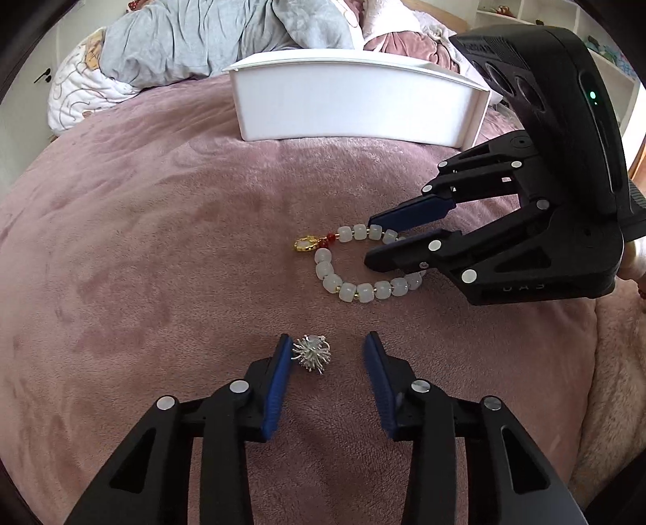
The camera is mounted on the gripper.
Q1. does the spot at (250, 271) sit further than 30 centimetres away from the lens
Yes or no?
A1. No

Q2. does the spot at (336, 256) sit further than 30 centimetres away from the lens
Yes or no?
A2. No

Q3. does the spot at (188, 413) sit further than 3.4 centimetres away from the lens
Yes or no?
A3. Yes

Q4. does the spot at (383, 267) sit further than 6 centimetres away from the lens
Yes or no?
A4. Yes

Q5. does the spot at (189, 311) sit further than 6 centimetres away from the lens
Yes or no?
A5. Yes

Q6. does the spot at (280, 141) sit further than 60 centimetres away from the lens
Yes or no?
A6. No

